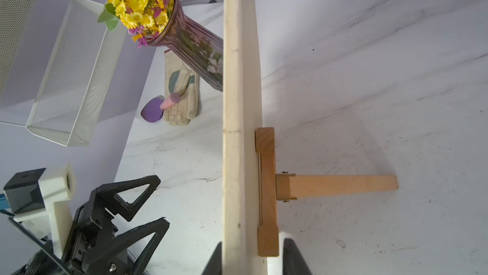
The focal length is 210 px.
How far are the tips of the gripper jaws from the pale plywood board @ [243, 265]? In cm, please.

2.7 cm

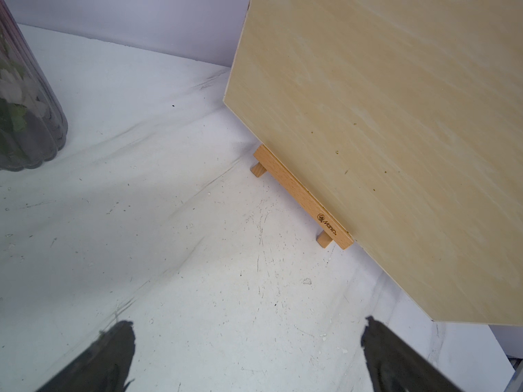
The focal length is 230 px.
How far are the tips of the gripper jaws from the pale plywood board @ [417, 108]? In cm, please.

21.9 cm

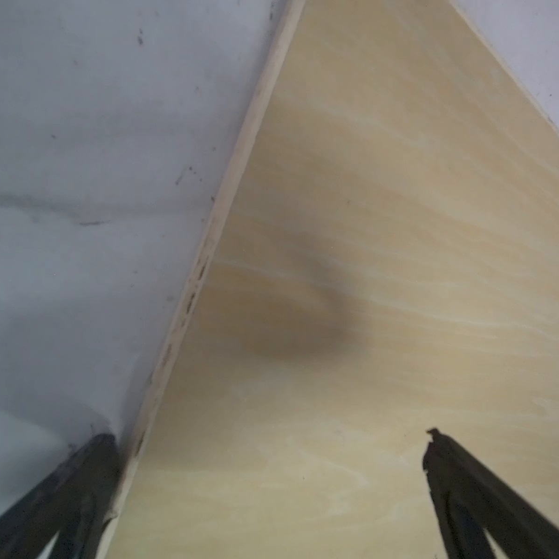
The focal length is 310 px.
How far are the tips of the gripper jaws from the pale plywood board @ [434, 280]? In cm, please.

9.2 cm

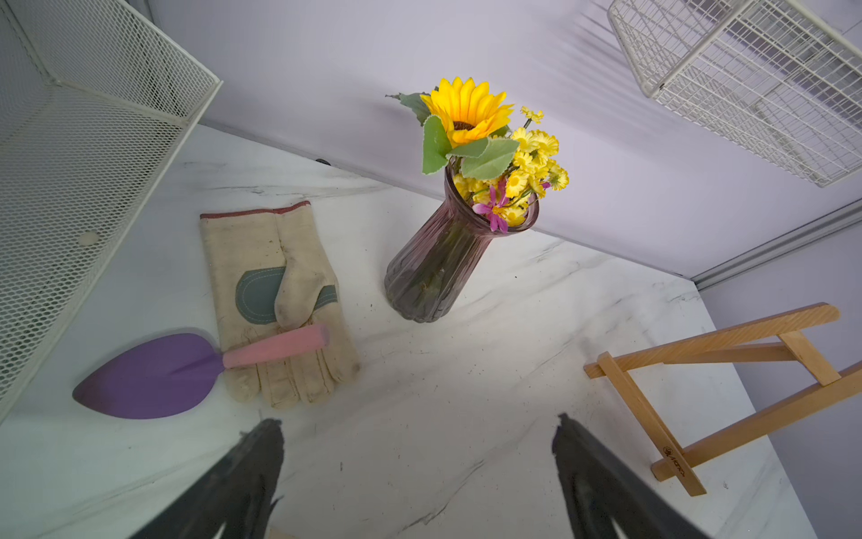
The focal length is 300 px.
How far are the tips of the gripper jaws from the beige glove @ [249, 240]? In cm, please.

36.8 cm

